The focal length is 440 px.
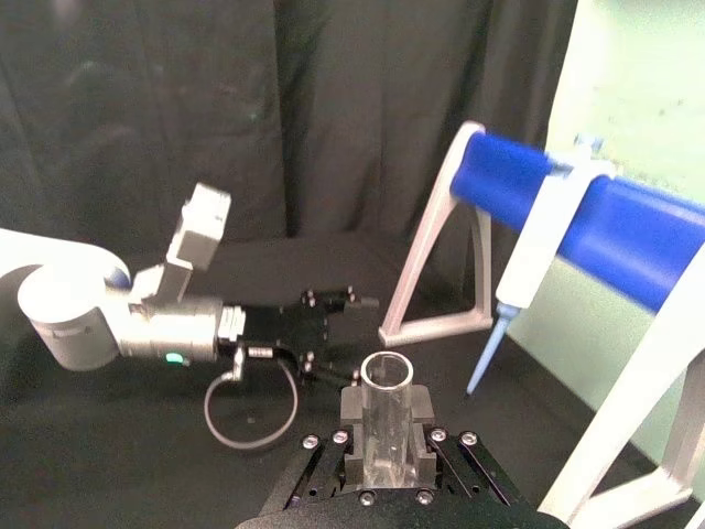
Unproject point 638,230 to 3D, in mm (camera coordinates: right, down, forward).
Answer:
(194, -23, 291)

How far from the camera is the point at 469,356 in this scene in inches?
21.74

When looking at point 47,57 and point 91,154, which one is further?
point 91,154

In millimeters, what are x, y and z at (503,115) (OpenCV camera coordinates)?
(272, -268, 770)

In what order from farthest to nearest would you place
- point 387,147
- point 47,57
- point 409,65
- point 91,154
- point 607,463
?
point 387,147, point 409,65, point 91,154, point 47,57, point 607,463

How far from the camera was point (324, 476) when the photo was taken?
0.400 ft

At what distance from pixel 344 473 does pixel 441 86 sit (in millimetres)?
745

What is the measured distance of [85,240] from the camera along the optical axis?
71.7 cm

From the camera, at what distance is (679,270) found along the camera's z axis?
26.6cm

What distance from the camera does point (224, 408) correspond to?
0.450 metres

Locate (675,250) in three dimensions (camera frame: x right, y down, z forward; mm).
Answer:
(203, -9, 269)

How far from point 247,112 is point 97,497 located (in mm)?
549

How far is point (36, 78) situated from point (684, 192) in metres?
0.931

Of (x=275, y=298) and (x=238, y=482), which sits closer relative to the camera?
(x=238, y=482)

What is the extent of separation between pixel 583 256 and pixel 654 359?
0.090 metres

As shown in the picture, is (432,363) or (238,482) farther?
(432,363)

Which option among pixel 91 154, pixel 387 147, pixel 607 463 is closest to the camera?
pixel 607 463

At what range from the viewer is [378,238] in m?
0.853

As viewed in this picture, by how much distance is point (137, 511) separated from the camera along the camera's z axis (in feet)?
1.150

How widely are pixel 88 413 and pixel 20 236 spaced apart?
187 millimetres

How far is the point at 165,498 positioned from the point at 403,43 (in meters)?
0.705

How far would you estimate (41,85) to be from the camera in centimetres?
59.6

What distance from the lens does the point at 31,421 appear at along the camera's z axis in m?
0.423
